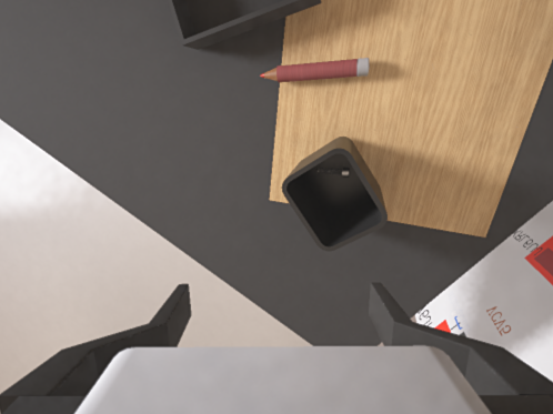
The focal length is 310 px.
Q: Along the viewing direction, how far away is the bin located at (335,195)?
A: 39.5 centimetres.
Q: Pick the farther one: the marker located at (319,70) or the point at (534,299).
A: The point at (534,299).
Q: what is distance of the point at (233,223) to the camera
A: 44.8 centimetres.
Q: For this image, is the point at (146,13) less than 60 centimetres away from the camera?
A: Yes.
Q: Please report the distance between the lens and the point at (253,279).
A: 47.2 centimetres.
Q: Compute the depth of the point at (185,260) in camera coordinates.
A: 131.2 centimetres.
